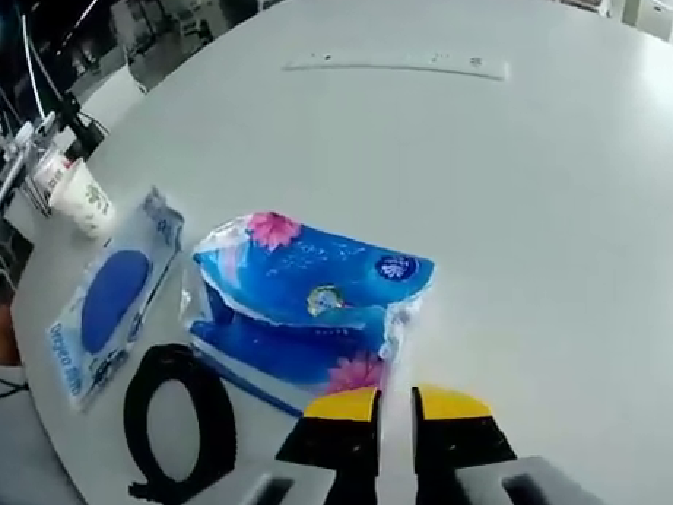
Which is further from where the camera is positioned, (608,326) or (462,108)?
(462,108)

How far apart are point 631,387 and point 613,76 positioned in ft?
1.33

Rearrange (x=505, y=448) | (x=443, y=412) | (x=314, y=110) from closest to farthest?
(x=505, y=448), (x=443, y=412), (x=314, y=110)

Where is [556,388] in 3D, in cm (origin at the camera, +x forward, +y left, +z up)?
(11.6, -10.8, -7.2)

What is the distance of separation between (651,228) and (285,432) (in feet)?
0.92

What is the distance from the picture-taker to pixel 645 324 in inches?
4.32

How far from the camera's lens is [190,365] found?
175 mm

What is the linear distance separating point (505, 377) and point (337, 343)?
87 millimetres

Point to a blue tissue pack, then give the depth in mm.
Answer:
[308, 295], 167 mm

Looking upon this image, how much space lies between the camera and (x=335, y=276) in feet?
0.56

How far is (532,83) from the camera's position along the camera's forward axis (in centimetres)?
24.8

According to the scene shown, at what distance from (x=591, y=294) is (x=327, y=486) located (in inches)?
6.81

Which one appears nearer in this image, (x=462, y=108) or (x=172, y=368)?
(x=172, y=368)

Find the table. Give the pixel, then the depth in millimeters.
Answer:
(608, 171), 170 millimeters

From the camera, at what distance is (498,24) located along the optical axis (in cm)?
35.8

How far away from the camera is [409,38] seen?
35.9cm

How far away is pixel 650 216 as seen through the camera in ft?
0.46

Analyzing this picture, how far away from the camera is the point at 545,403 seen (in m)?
0.11

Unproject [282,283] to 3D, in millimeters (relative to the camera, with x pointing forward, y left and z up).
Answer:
(181, 32, -18)

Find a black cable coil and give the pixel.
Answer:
(180, 422)
